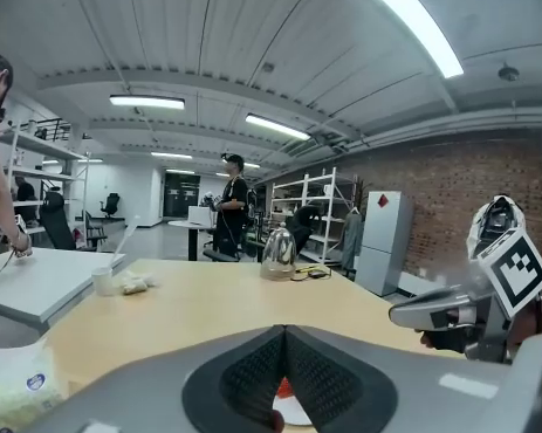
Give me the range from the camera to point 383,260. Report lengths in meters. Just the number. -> 2.10
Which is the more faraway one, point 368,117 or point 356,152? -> point 356,152
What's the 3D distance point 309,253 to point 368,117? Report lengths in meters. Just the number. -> 2.95
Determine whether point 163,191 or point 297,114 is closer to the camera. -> point 297,114
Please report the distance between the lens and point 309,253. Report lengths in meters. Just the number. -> 3.86
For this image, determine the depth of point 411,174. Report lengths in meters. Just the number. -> 2.34
